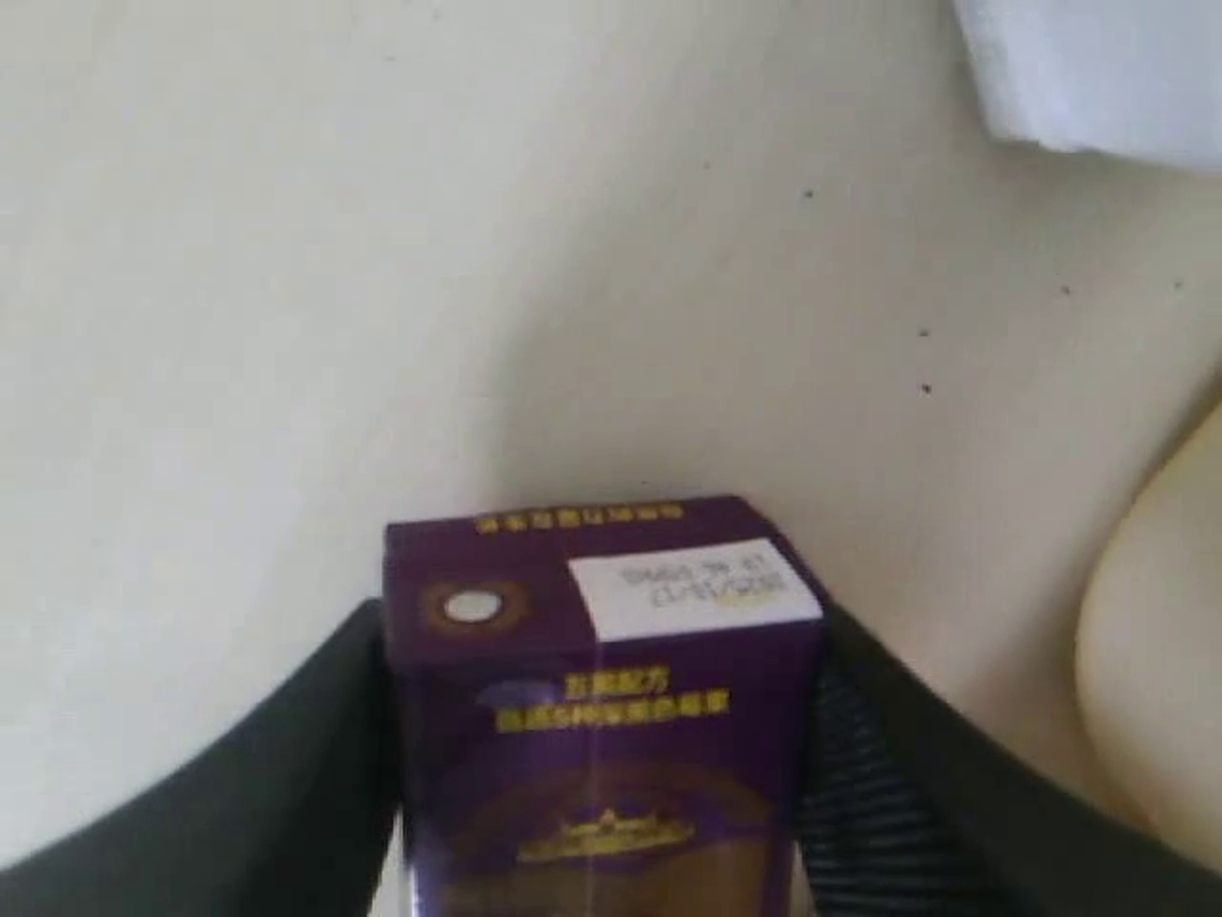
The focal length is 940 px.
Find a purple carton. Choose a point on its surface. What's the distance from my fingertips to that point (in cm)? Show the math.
Where the fingertips would meet: at (604, 668), depth: about 12.0 cm
Purple carton: at (604, 663), depth: about 9.8 cm
Ahead = object depth - fingertip depth = 9.8 - 12.0 = -2.2 cm
Right of the fingertips: about 0.0 cm
Down from the fingertips: about -0.6 cm
Distance = sqrt(ahead^2 + right^2 + down^2) = sqrt((-2.2)^2 + 0.0^2 + (-0.6)^2) = 2.3 cm
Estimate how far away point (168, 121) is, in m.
0.100
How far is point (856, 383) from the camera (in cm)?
13.0
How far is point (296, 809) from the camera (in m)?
0.077
